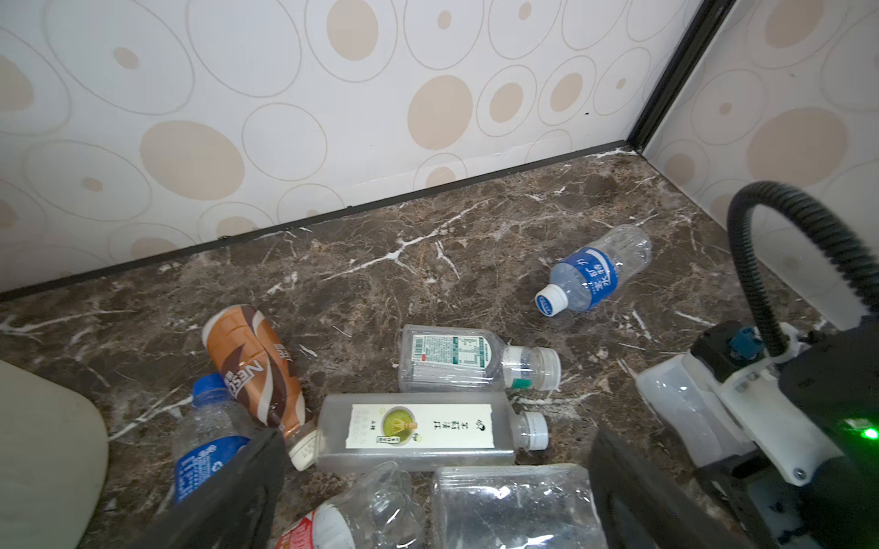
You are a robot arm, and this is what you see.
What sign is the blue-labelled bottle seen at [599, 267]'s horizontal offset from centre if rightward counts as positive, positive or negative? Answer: positive
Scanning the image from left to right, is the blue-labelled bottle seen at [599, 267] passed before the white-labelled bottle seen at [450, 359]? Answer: no
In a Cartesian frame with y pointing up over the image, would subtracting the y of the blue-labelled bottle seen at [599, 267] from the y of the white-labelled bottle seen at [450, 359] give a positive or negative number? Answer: negative
